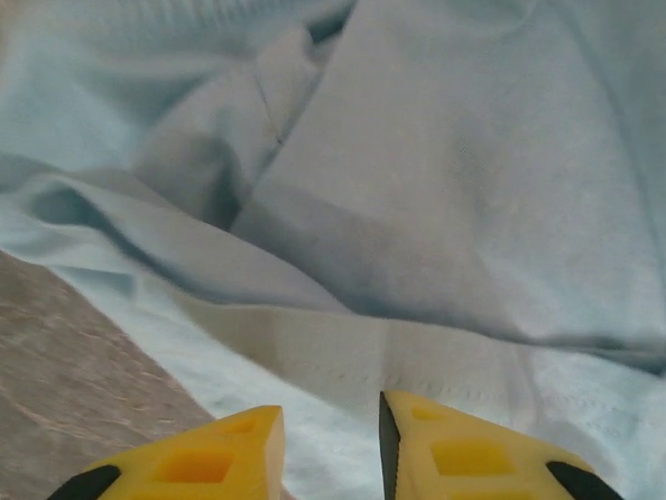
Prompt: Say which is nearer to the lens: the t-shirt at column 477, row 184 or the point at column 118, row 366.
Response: the t-shirt at column 477, row 184

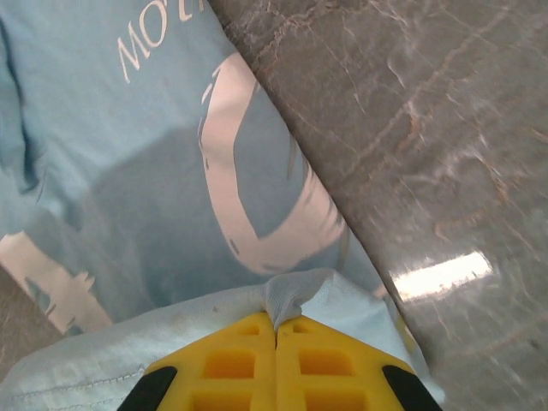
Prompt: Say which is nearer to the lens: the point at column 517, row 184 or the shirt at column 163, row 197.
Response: the point at column 517, row 184

